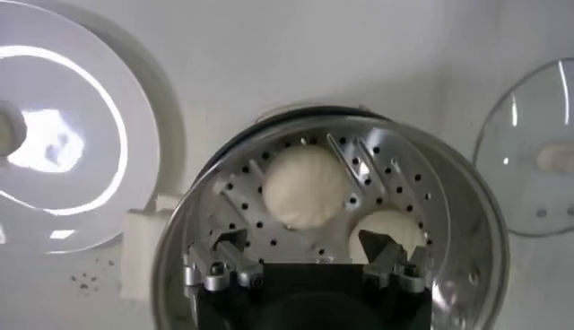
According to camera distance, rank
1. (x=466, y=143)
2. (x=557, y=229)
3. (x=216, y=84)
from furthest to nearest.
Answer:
(x=557, y=229) → (x=466, y=143) → (x=216, y=84)

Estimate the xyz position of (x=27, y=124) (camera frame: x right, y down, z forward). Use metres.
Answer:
(-0.347, -0.055, 0.384)

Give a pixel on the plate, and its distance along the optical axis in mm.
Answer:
(54, 152), 397 mm

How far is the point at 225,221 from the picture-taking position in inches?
11.64

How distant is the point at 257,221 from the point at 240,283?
0.484 feet

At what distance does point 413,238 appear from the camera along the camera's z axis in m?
0.28

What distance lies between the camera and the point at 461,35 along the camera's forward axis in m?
0.41

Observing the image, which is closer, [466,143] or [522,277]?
[466,143]

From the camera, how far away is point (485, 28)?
1.341 feet

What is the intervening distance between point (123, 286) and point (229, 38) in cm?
30.8

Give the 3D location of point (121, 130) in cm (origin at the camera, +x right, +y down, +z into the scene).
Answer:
(-22.7, -4.8, 39.2)

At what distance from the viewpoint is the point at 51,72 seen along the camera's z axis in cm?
36.9

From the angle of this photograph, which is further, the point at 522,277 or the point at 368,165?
the point at 522,277

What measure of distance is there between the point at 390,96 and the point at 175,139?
312 millimetres

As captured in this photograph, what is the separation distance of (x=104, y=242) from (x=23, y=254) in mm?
121

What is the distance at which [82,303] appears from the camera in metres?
0.47

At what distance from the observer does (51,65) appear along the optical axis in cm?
36.7

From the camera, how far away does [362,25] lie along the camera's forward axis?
15.48 inches
